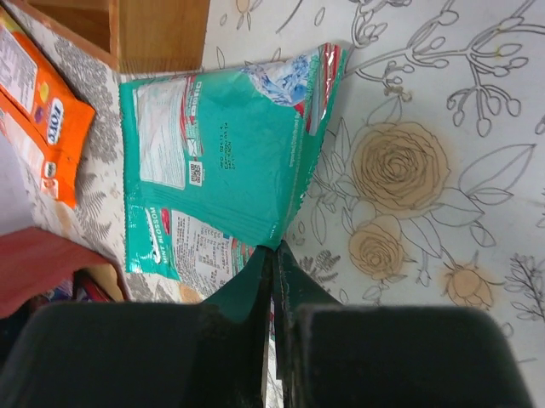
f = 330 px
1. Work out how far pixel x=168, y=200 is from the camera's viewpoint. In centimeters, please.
19.6 cm or so.
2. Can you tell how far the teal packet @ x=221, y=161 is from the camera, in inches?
The teal packet @ x=221, y=161 sits about 6.0 in away.
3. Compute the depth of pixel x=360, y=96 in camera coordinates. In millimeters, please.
Somewhere near 134 mm.
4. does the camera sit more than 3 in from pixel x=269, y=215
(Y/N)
Y
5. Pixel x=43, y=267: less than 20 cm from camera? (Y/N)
N
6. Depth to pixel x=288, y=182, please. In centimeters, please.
It's 13.0 cm away.
